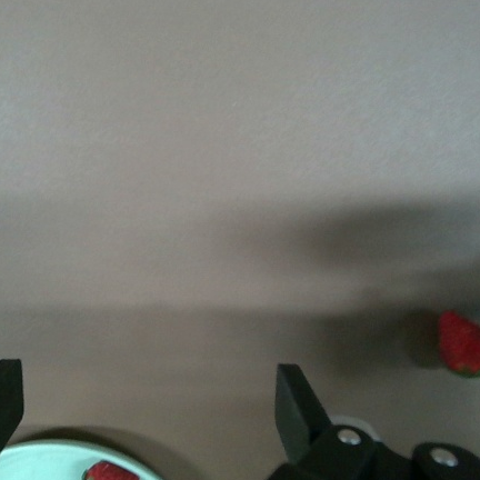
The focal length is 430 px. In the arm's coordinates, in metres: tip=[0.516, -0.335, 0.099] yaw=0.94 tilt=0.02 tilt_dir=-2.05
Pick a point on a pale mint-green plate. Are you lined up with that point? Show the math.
Pale mint-green plate: at (43, 463)
Where the gripper would land: (163, 308)
Gap right in the image: about -0.080 m
Gap up in the image: about -0.103 m
Image right, in the arm's axes = (cos(yaw), sin(yaw)) = (cos(0.94), sin(0.94)) = (0.590, 0.808)
Image up, in the arm's axes = (-sin(yaw), cos(yaw)) = (-0.808, 0.590)
Move = gap right * image right + gap up * image up = -0.080 * (0.590, 0.808) + (-0.103) * (-0.808, 0.590) = (0.036, -0.125) m
Target = tip + move = (0.516, -0.335) + (0.036, -0.125) = (0.552, -0.460) m
Distance to move = sqrt(0.036^2 + (-0.125)^2) = 0.130 m
Lined up (within 0.02 m)? 0.130 >= 0.02, so no
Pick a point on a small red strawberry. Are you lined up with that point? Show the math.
Small red strawberry: at (468, 345)
Where the gripper would land: (163, 308)
Gap right in the image: about 0.172 m
Gap up in the image: about -0.015 m
Image right, in the arm's axes = (cos(yaw), sin(yaw)) = (cos(0.94), sin(0.94)) = (0.590, 0.808)
Image up, in the arm's axes = (-sin(yaw), cos(yaw)) = (-0.808, 0.590)
Move = gap right * image right + gap up * image up = 0.172 * (0.590, 0.808) + (-0.015) * (-0.808, 0.590) = (0.114, 0.130) m
Target = tip + move = (0.516, -0.335) + (0.114, 0.130) = (0.630, -0.205) m
Distance to move = sqrt(0.114^2 + 0.130^2) = 0.173 m
Lined up (within 0.02 m)? 0.173 >= 0.02, so no
